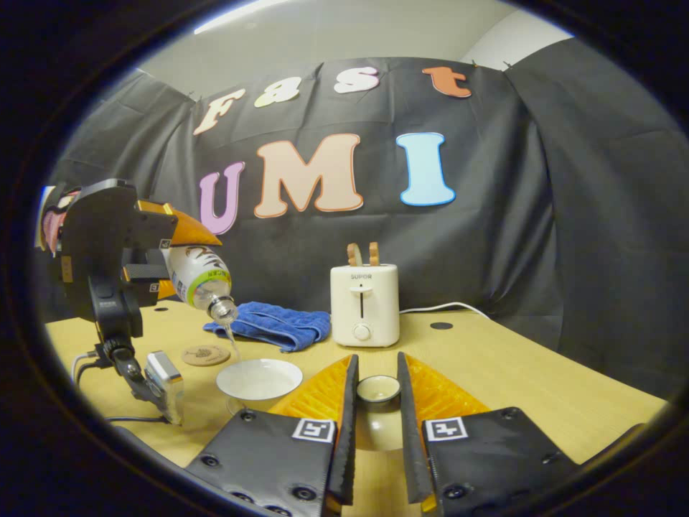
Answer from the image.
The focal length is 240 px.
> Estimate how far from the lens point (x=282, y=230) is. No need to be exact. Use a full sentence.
The camera is separated from point (x=282, y=230) by 79 cm.
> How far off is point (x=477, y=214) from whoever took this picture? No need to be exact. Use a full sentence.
From the viewpoint of this photo, point (x=477, y=214) is 61 cm away.
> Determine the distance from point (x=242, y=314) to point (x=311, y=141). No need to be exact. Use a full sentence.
The vector from point (x=242, y=314) to point (x=311, y=141) has a length of 69 cm.
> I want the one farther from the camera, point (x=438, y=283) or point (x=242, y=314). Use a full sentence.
Measured from the camera, the farther of point (x=438, y=283) and point (x=242, y=314) is point (x=438, y=283).
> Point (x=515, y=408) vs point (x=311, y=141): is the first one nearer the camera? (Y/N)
Y
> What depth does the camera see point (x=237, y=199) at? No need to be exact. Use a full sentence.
Point (x=237, y=199) lies at roughly 83 cm from the camera.
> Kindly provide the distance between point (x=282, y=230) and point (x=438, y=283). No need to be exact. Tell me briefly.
Straight-line distance, point (x=282, y=230) to point (x=438, y=283): 57 cm.
